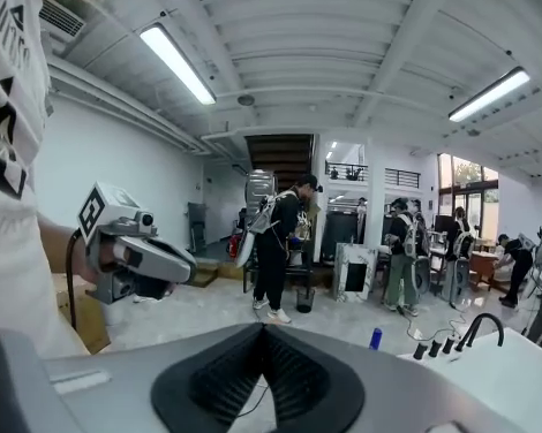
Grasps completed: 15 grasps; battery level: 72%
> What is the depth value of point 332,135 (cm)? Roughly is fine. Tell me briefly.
About 288 cm from the camera.
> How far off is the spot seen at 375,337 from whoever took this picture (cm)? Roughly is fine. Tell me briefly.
Roughly 55 cm from the viewpoint.
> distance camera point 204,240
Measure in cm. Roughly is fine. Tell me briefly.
Roughly 397 cm from the viewpoint.
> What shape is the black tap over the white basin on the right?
Curved, like a hook
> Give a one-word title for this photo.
Workshop
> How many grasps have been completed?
15 grasps
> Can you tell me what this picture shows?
Several people, some wearing backpacks, stand and work in a bright white room with a high ceiling, seen from above a gripper with black fingers.
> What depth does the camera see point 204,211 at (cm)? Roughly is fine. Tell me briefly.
Depth: 400 cm.
